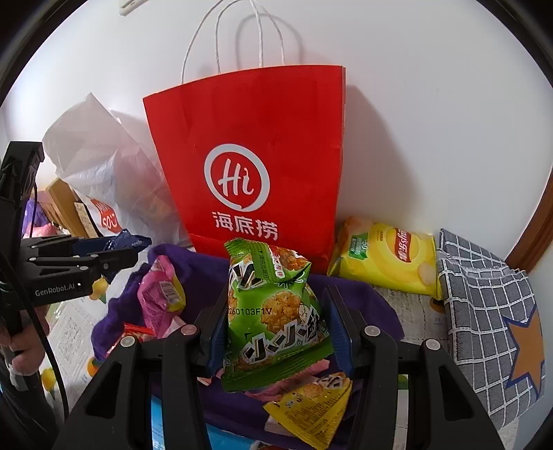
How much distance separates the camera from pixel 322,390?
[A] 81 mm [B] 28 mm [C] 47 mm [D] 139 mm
[D]

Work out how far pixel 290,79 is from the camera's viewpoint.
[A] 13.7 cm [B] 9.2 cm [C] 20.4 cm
[A]

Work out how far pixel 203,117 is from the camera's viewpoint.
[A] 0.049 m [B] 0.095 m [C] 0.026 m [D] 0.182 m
[D]

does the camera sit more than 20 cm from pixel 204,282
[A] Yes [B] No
[A]

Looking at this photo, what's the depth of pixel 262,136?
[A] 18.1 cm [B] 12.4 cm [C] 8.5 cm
[A]

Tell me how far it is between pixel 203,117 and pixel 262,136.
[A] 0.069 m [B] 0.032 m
[A]

